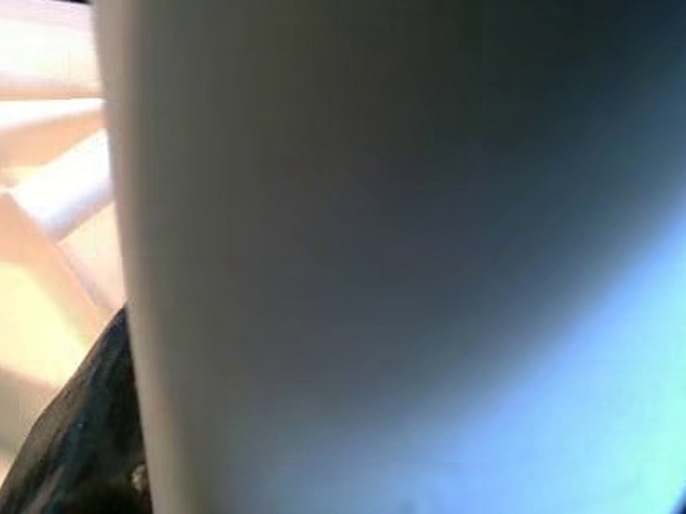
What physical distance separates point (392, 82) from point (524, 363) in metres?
0.024

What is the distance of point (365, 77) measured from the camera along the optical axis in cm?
4.5

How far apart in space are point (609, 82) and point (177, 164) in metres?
0.032

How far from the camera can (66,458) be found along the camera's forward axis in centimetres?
5.9

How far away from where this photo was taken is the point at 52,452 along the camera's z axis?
0.061 meters

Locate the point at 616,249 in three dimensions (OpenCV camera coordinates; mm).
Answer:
(20, -1, 51)

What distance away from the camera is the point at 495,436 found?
0.055m

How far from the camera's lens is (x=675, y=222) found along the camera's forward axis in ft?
0.167

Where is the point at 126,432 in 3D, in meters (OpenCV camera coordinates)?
(-0.021, 0.017, 0.062)

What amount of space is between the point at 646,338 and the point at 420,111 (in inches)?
1.05

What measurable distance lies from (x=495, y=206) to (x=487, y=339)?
1.1 centimetres

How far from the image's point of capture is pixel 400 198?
4.7 centimetres

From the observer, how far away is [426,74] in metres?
0.044

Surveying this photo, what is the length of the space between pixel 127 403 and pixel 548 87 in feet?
0.158

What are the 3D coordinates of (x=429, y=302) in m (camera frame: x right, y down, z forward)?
(0.007, 0.003, 0.050)

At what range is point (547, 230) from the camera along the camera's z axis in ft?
0.160

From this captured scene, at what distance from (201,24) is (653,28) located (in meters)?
0.031

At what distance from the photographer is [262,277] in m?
0.052
